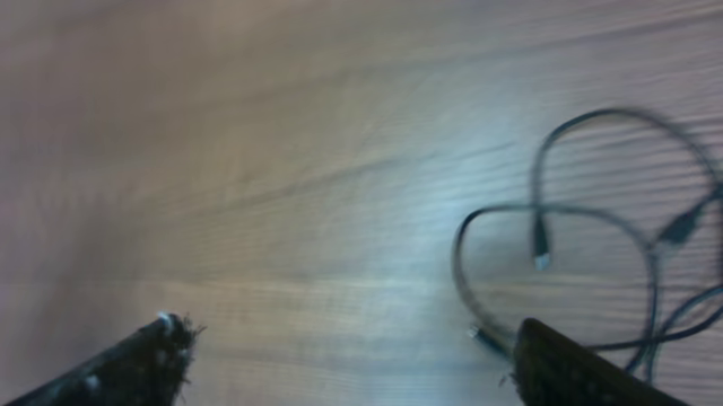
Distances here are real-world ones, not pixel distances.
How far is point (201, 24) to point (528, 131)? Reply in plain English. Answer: I'd say 40.4 cm.
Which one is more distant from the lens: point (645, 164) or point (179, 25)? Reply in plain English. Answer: Point (179, 25) is further.
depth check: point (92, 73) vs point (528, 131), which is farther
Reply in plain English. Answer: Point (92, 73) is further.
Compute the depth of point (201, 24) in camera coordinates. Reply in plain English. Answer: 45.6 cm, roughly.
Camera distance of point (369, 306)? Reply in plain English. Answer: I'd estimate 35.8 cm.
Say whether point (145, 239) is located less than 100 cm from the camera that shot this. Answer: yes
